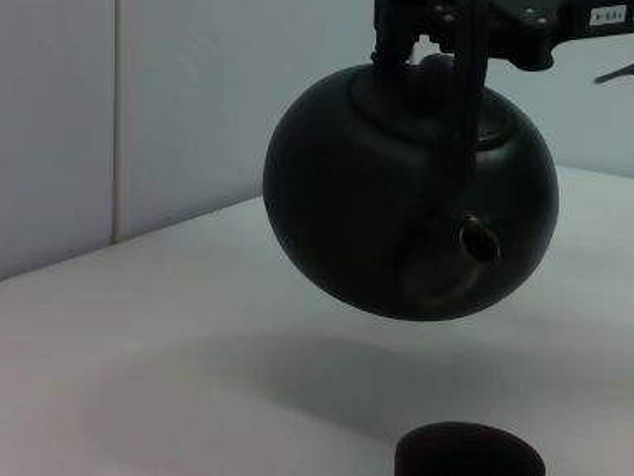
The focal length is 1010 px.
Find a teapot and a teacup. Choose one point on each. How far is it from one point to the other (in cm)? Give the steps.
Teapot: pixel (411, 203), depth ≈ 37.5 cm
Teacup: pixel (470, 470), depth ≈ 37.3 cm
Offset across the image ≈ 9.9 cm
Depth offset = 37.5 - 37.3 = 0.2 cm
Total distance = sqrt(offset across the image^2 + depth offset^2) = sqrt(9.9^2 + 0.2^2) = 9.9 cm
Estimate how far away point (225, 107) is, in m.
0.732
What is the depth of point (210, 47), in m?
0.708
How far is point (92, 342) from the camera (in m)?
0.503
